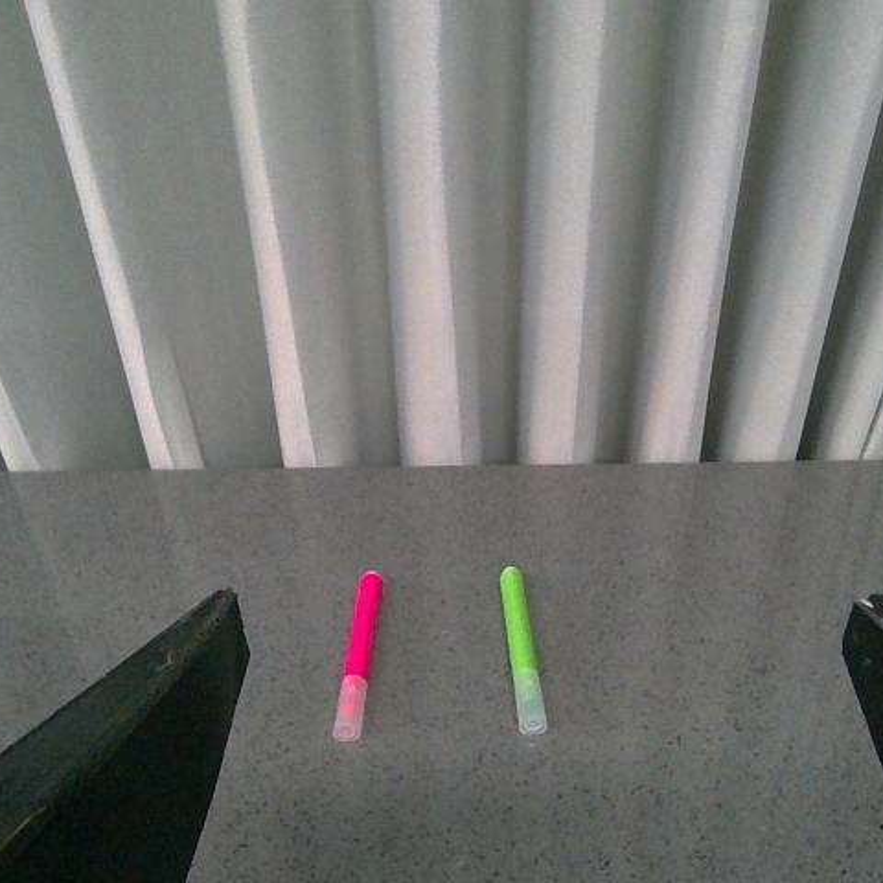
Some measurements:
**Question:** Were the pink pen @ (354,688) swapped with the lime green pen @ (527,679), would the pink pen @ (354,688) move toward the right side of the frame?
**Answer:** yes

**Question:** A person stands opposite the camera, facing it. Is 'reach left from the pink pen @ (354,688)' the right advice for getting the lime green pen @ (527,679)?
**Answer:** yes

